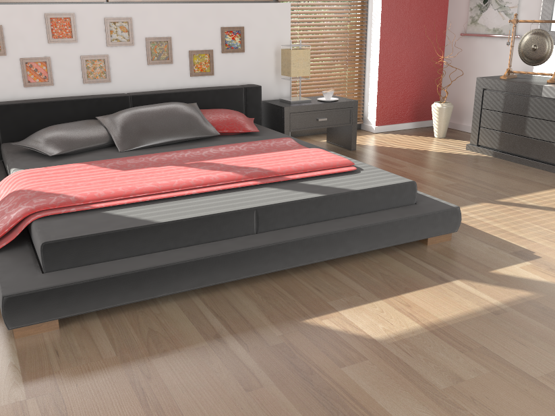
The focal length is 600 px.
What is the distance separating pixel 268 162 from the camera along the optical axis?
3281 millimetres

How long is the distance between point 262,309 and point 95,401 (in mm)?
787

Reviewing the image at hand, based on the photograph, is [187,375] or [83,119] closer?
[187,375]

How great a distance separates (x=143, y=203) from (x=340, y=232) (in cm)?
92

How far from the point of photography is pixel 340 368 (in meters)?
2.02

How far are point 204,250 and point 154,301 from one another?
0.30 meters

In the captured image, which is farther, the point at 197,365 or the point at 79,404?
the point at 197,365

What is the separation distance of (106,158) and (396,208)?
5.75ft

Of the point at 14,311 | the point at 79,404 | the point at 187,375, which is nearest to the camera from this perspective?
the point at 79,404

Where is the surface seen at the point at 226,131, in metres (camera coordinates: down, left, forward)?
(-0.53, 0.35, 4.18)

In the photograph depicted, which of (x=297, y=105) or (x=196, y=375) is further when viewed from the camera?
(x=297, y=105)

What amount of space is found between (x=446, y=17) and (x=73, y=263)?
15.7 feet

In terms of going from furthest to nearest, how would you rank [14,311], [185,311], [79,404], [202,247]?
[202,247] > [185,311] > [14,311] > [79,404]

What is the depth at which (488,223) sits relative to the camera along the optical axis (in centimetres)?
338

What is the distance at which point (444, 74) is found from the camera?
6.04m

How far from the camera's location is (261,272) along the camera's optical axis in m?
2.61

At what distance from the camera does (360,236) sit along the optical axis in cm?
281

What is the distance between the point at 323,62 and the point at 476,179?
2.03 m

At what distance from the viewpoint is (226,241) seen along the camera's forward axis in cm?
262

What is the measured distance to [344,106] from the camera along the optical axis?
4.97m

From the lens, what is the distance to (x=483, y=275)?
8.94 ft

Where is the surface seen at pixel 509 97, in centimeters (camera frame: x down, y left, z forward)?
(-86, -180, 468)

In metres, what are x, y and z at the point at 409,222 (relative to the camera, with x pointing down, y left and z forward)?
(0.07, -0.64, 2.93)
